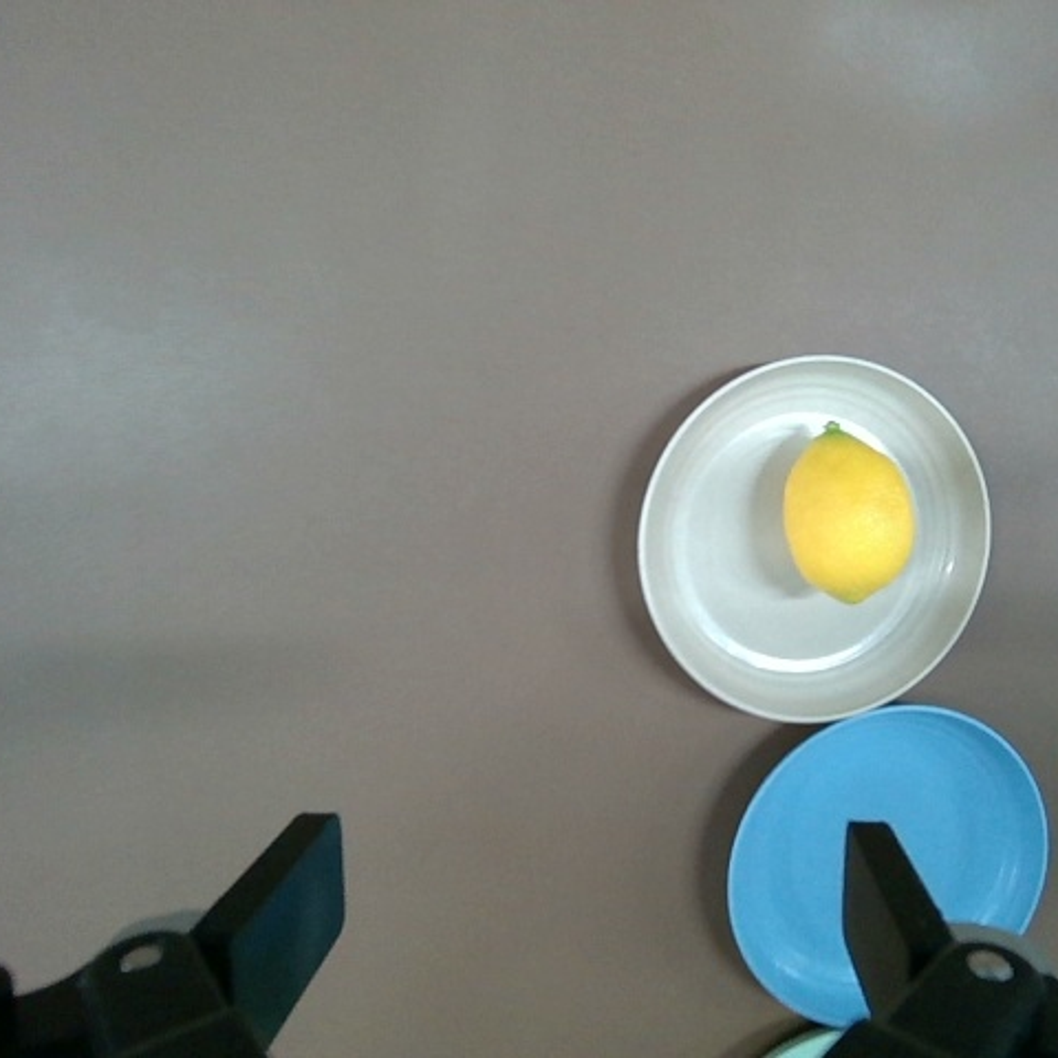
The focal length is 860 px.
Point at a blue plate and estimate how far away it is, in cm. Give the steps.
Pixel: (922, 770)
Endpoints: (735, 933), (1029, 772)
Apparent size = √((1029 − 735)² + (933 − 772)²) = 335 px
Physical size ≈ 20.0 cm
Distance = focal length × physical size ÷ apparent size = 860 × 20.0 ÷ 335 = 51.3 cm
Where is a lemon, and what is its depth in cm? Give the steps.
Pixel: (849, 512)
Endpoints: (808, 580), (886, 457)
Apparent size = √((886 − 808)² + (580 − 457)²) = 146 px
Physical size ≈ 7.3 cm
Distance = focal length × physical size ÷ apparent size = 860 × 7.3 ÷ 146 = 43.0 cm
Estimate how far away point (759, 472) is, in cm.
46.5
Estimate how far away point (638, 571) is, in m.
0.444
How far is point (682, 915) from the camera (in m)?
0.501
